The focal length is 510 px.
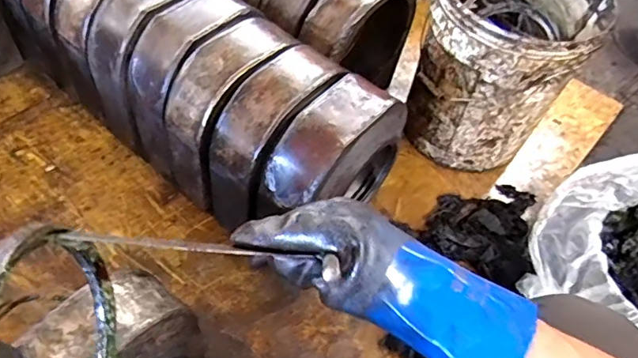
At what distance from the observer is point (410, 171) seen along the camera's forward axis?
1132mm

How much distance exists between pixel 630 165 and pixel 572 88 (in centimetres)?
47.5

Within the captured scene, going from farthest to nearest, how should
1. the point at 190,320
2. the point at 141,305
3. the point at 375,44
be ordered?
the point at 375,44, the point at 190,320, the point at 141,305

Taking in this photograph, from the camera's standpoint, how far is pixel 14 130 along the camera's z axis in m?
1.056

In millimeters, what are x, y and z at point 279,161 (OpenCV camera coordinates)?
(-61, -24, 765)

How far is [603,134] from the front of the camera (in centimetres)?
128.8

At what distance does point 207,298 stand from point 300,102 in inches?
14.89

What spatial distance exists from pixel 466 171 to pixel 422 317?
82.2 cm

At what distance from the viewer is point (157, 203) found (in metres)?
0.987

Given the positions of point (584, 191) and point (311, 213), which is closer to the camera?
point (311, 213)

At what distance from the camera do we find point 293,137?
29.43 inches

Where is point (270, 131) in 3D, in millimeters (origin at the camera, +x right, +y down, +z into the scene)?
(-75, -70, 770)

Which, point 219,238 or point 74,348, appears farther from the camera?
point 219,238

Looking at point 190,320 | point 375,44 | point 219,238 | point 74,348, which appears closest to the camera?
point 74,348

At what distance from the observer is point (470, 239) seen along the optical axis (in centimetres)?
97.8

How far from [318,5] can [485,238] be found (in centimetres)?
54.2

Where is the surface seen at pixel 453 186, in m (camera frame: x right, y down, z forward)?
(0.288, 0.019, 1.120)

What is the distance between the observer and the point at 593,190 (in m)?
0.902

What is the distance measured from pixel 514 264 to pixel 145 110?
74.8cm

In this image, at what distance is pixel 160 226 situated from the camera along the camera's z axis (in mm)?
965

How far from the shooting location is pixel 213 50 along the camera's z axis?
2.727ft

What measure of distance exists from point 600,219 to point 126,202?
2.803 feet

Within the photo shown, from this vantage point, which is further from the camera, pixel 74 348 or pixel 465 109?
pixel 465 109
